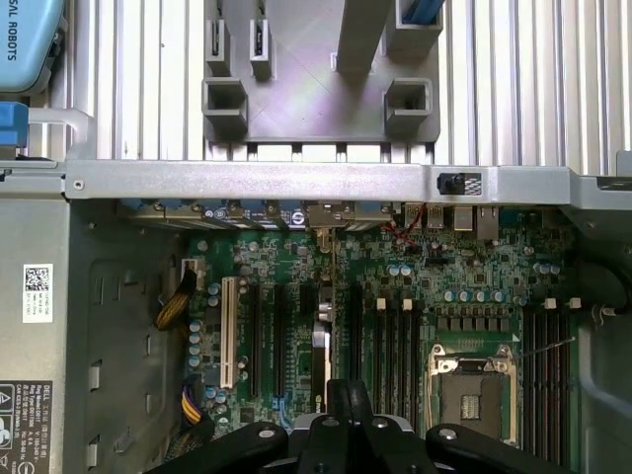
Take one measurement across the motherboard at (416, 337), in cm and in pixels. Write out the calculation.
True size ≈ 31.2 cm
Edge pixels: (189, 337), (571, 337)
Size in pixels = 571 - 189 = 382 px
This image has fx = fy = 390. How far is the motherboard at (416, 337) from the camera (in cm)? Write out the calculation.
Distance = focal length · true size / size in pixels = 390 · 31.2 / 382 = 31.9 cm
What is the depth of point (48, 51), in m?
0.32
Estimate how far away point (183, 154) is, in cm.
34.3
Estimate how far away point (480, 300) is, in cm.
31.5
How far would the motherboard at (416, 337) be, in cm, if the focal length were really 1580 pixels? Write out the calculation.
Distance = focal length · true size / size in pixels = 1580 · 31.2 / 382 = 129.0 cm
